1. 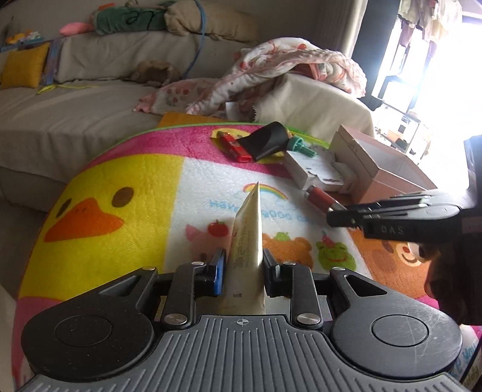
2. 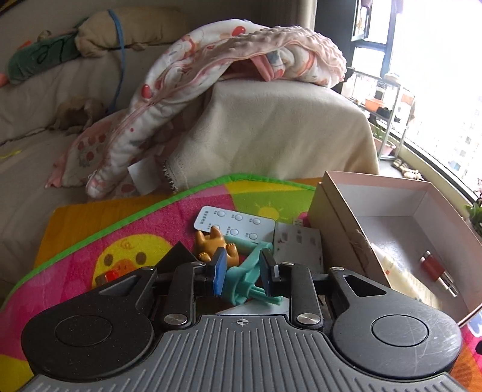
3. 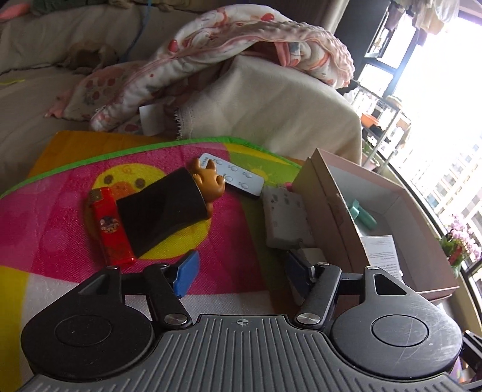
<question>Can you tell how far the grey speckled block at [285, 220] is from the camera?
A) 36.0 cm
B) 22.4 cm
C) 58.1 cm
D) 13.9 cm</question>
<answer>B</answer>
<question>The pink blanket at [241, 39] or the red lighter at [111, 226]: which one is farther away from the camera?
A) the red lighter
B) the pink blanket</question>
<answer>B</answer>
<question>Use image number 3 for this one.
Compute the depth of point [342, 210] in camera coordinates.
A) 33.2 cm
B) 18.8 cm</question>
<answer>B</answer>
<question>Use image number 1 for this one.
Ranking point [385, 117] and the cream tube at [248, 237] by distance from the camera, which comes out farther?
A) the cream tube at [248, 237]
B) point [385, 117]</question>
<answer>B</answer>
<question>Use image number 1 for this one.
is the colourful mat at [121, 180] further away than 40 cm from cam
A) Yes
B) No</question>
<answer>B</answer>
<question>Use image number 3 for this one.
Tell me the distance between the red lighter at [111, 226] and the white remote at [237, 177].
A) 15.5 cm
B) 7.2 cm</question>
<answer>A</answer>
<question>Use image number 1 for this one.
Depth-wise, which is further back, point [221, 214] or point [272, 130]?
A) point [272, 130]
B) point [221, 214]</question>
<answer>A</answer>
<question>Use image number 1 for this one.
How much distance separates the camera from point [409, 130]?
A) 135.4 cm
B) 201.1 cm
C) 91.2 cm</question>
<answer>B</answer>
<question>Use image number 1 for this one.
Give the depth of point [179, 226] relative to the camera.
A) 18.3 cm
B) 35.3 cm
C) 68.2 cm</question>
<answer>A</answer>
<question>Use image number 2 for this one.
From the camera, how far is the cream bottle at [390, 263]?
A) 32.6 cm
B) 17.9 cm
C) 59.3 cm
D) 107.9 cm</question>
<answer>B</answer>
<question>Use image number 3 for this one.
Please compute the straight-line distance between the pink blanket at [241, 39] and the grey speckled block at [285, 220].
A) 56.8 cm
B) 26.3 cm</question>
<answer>B</answer>
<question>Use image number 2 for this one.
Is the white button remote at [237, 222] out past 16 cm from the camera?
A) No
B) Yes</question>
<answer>B</answer>
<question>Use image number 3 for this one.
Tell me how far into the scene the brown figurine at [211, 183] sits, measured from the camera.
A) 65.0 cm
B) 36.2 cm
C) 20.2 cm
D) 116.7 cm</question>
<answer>C</answer>
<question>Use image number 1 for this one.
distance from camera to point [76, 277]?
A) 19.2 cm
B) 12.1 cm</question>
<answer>B</answer>
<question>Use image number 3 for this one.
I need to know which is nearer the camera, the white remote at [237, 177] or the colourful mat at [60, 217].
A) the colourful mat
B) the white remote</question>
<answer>A</answer>
